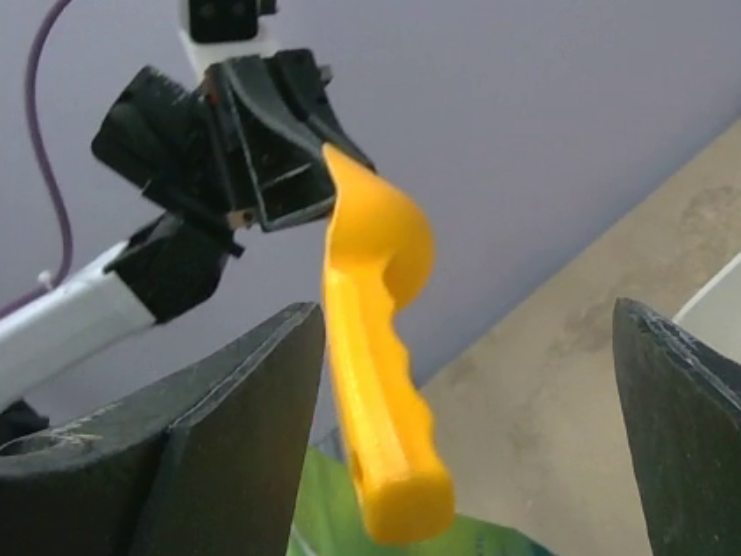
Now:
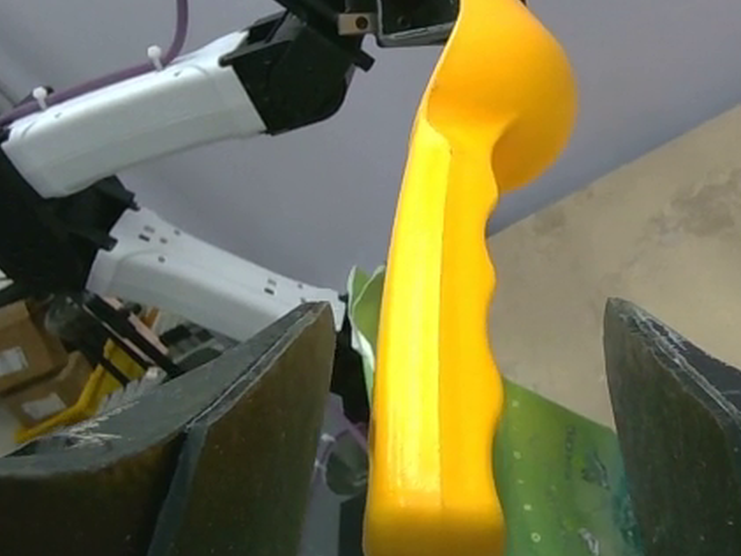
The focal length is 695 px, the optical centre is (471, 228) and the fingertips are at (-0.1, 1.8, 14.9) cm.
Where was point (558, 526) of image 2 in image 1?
out of view
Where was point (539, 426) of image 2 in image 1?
[448, 538]
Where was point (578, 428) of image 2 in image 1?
[485, 534]
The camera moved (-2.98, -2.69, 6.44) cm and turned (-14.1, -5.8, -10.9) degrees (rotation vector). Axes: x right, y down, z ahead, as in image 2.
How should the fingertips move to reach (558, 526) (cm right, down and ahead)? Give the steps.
Same point in image 1: out of view, so can't triangulate
Depth: about 30.8 cm
Right of the camera = (x - centre x) * depth / focal length = (558 - 471) * 30.8 / 695 = 3.9 cm
Down from the camera = (y - centre y) * depth / focal length = (526 - 228) * 30.8 / 695 = 13.2 cm
Offset = (right, down, depth) - fingertips = (3.9, 13.2, 30.8) - (-0.1, 1.8, 14.9) = (4.0, 11.4, 15.9) cm
If I closed now, would that point be between the fingertips? no
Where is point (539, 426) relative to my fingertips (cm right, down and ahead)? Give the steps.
Same point in image 1: (448, 538)
Lens distortion: small
Without the rotation = (448, 538) rotated by (14.1, 5.8, 10.9) degrees = (479, 348)
Disparity in y = 348 - 426 = -78 px
Pixels from centre = 348 - 228 = 120 px
Depth = (focal length * move down - pixels from centre * move ahead) / disparity = (695 * (-2.69) - 120 * 6.44) / (-78) = (-1869.55 - 772.8) / (-78) = -2642.35 / (-78) = 33.9 cm
Right of the camera = (x - centre x) * depth / focal length = (539 - 471) * 33.9 / 695 = 3.3 cm
Down from the camera = (y - centre y) * depth / focal length = (426 - 228) * 33.9 / 695 = 9.7 cm
Offset = (right, down, depth) - fingertips = (3.3, 9.7, 33.9) - (-0.1, 1.8, 14.9) = (3.4, 7.9, 19.0) cm
If I closed now, would that point be between the fingertips? no
